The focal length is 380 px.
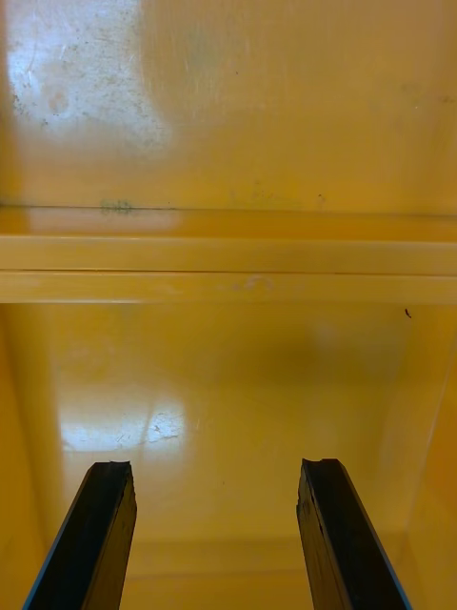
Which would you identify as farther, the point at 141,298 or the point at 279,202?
the point at 279,202

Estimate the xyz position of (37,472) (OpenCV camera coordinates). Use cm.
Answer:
(-13.5, 13.1, 27.5)

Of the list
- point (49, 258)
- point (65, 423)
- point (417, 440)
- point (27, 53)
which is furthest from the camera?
point (417, 440)

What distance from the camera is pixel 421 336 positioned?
254 mm

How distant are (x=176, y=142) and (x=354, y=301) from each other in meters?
0.127

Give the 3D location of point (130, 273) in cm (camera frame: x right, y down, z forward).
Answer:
(-3.8, -1.0, 16.2)

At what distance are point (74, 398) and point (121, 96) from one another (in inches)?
7.55

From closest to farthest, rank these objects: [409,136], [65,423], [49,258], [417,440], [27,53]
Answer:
[49,258]
[27,53]
[409,136]
[65,423]
[417,440]

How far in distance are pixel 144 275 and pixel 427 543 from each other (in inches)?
12.25

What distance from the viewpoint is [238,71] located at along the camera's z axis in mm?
197

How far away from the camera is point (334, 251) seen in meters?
0.163

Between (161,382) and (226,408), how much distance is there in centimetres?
5.0

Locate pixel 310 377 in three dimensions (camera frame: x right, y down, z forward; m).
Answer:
(0.064, 0.057, 0.260)

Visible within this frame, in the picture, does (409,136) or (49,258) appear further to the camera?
(409,136)

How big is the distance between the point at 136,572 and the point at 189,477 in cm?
11.0

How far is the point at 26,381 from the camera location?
25.0cm

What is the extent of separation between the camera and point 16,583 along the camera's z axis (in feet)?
0.868

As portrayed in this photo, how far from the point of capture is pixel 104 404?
0.258m

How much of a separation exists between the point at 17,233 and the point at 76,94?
9.0cm

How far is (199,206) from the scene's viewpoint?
0.715ft

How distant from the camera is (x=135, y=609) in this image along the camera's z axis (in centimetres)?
30.5

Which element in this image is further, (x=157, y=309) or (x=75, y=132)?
(x=157, y=309)

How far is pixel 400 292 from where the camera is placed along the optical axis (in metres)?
0.171
